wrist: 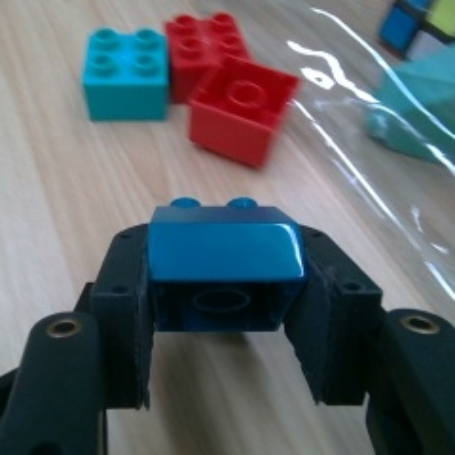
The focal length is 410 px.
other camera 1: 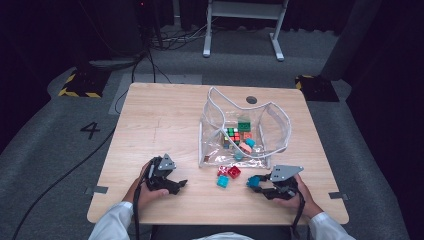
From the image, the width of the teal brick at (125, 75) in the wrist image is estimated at 3.2 centimetres.
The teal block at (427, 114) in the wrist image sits 14.7 centimetres from the camera.
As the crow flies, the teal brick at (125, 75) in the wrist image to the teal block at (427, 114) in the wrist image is 11.0 centimetres.
